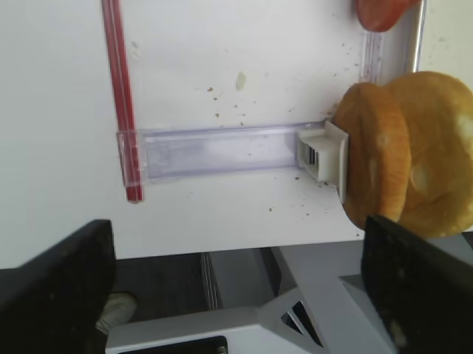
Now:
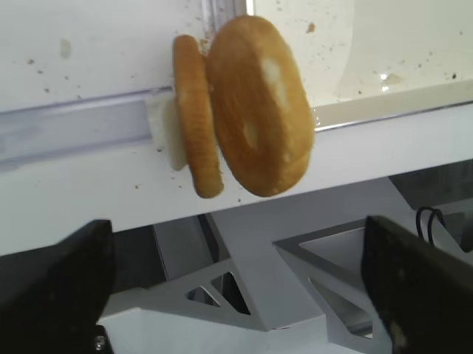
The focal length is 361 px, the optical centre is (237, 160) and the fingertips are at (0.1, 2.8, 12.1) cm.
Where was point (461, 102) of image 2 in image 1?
out of view
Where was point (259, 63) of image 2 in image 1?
[454, 118]
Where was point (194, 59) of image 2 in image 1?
[394, 108]
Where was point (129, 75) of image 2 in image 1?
[287, 109]
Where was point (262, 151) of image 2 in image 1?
[436, 197]
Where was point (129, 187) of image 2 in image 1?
[264, 209]
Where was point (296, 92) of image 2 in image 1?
out of view
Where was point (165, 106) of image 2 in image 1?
[344, 144]
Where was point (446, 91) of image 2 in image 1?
out of view
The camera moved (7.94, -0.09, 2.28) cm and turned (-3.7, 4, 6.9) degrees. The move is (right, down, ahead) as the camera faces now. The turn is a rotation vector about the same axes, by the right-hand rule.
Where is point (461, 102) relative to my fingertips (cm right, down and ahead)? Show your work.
Match in image 1: out of view, so can't triangulate
Estimated depth ≈ 25.4 cm
Right of the camera ≈ 15.6 cm
Down from the camera ≈ -4.0 cm
Offset = (right, down, depth) − fingertips = (15.6, -4.0, 25.4) − (0.1, 2.8, 12.1) = (15.5, -6.8, 13.3) cm
Would the fingertips close on that exact spot? no
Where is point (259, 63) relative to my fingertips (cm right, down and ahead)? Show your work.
Match in image 1: (454, 118)
Lens distortion: small
With the camera's turn undone = (454, 118) rotated by (3.7, -4, -6.9) degrees = (416, 73)
Disparity in x = 416 − 259 = 157 px
Pixels from centre = 416 − 237 = 179 px
Depth = (focal length × move right − pixels from centre × move ahead) ÷ disparity = (361 × 7.94 − 179 × 2.28) ÷ 157 = (2866.34 − 408.12) ÷ 157 = 2458.22 ÷ 157 = 15.7 cm
Right of the camera = (x − centre x) × depth ÷ focal length = (259 − 237) × 15.7 ÷ 361 = 1.0 cm
Down from the camera = (y − centre y) × depth ÷ focal length = (63 − 160) × 15.7 ÷ 361 = -4.2 cm
Offset = (right, down, depth) − fingertips = (1.0, -4.2, 15.7) − (0.1, 2.8, 12.1) = (0.9, -7.0, 3.6) cm
Would the fingertips close on that exact spot? no
